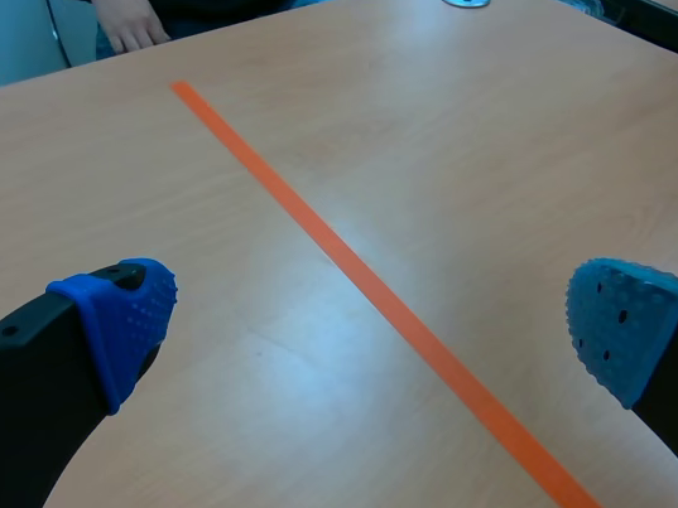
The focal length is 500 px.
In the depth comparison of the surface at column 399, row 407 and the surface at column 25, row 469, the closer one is the surface at column 25, row 469.
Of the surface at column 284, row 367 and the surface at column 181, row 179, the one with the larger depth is the surface at column 181, row 179.
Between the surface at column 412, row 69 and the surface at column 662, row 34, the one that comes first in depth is the surface at column 412, row 69.
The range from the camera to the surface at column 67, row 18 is 92.0 cm.
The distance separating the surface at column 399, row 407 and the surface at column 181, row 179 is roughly 28.0 cm.
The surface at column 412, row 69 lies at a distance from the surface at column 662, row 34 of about 44.2 cm.
